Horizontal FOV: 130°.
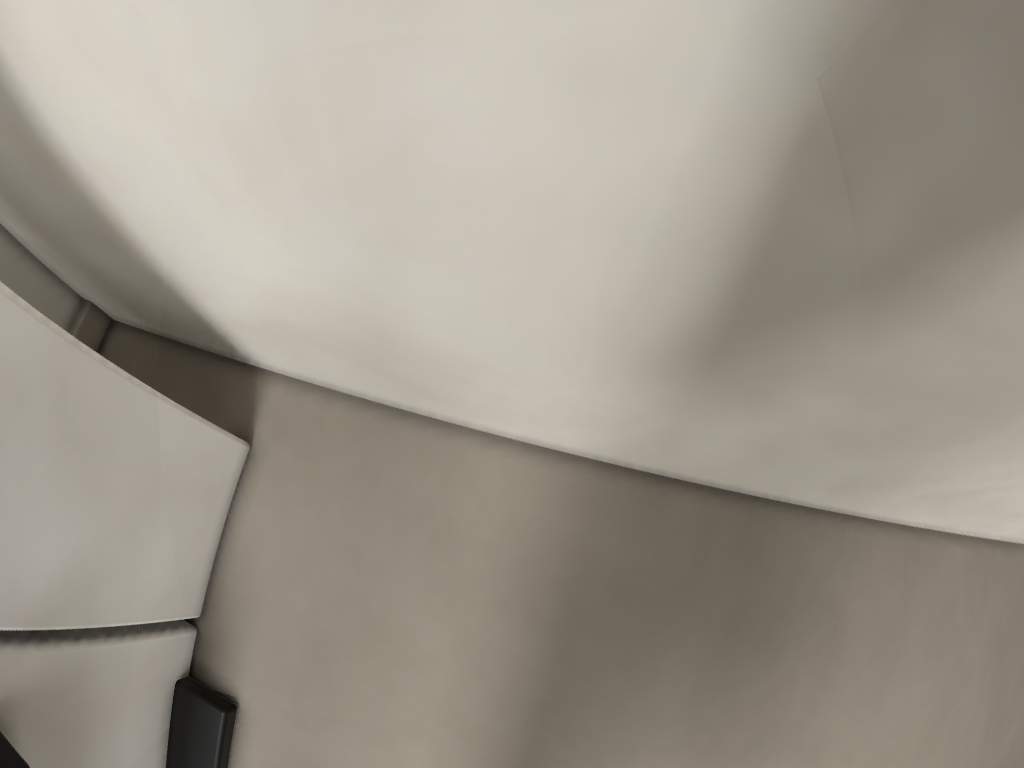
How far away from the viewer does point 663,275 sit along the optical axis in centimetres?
28.5

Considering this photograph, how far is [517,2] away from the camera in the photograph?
0.460 feet

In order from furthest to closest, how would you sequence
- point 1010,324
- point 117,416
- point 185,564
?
point 185,564 > point 117,416 > point 1010,324

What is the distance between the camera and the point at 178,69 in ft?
0.597

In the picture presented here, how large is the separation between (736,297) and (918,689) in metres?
1.160

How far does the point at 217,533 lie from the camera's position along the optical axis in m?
0.666

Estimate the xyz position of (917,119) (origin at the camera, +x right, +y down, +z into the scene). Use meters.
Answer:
(0.181, -0.118, 0.117)

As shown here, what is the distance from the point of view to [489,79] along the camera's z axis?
7.15 inches

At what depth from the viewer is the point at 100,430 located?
1.252 ft

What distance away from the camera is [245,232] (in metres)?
0.356

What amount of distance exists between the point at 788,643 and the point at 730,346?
0.697m

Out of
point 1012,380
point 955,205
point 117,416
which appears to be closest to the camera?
point 955,205

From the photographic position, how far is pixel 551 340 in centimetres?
41.3

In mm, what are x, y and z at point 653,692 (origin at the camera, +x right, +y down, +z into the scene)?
(242, 527, 618)

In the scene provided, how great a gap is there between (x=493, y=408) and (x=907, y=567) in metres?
1.006

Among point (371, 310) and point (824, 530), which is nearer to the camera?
point (371, 310)

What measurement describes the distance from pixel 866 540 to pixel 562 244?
942mm

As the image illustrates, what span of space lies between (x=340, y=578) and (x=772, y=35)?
0.826 m

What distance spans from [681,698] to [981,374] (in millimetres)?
680

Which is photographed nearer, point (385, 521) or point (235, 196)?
point (235, 196)

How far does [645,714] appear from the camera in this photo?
23.73 inches

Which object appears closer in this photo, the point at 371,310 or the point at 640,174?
the point at 640,174

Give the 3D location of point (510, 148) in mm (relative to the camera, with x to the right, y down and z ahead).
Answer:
(-1, -127, 221)
